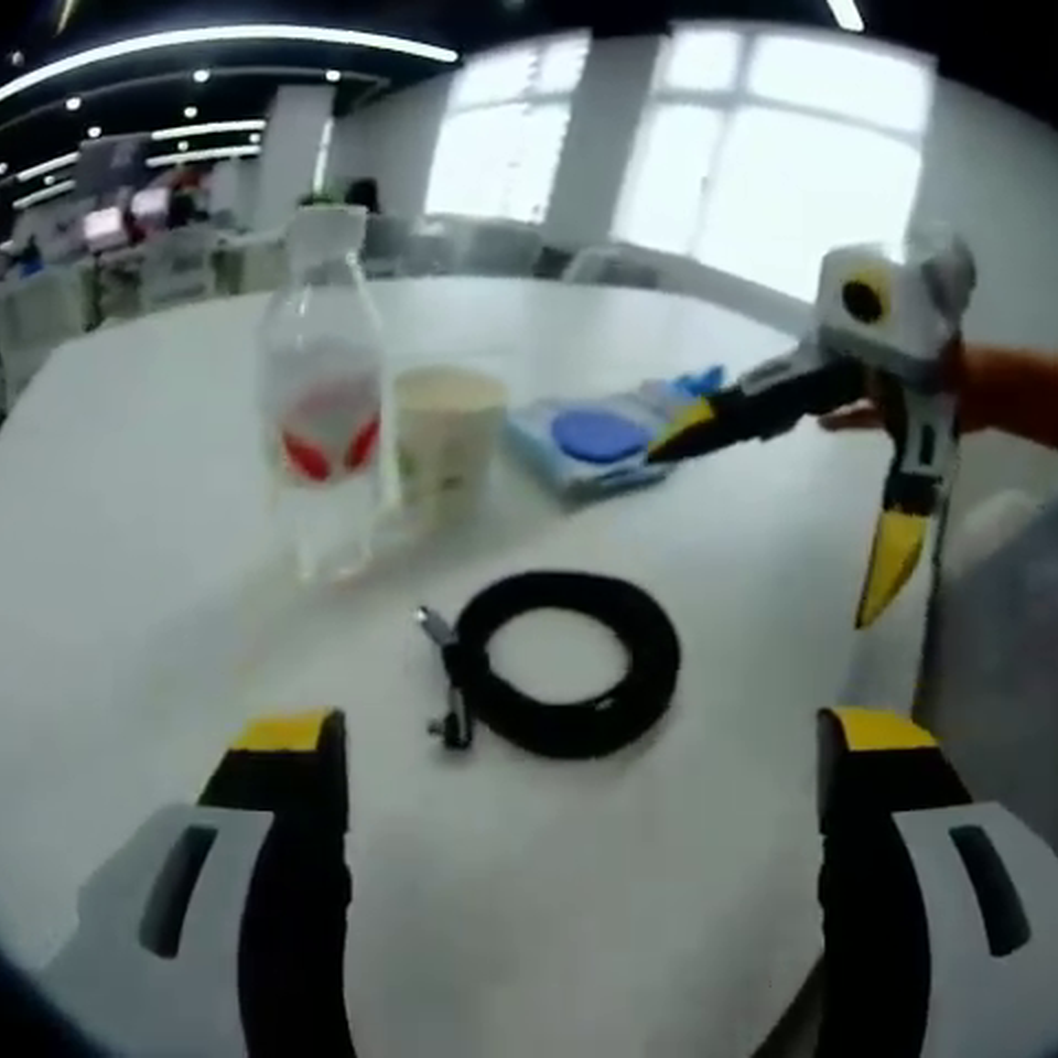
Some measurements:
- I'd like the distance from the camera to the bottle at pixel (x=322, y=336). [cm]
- That's 14.9 centimeters.
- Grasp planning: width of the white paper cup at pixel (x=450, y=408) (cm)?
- Roughly 5.5 centimeters.
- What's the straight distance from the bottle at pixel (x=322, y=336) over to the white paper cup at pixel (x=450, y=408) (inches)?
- That's roughly 3.2 inches.
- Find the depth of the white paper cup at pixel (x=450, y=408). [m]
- Approximately 0.221 meters.
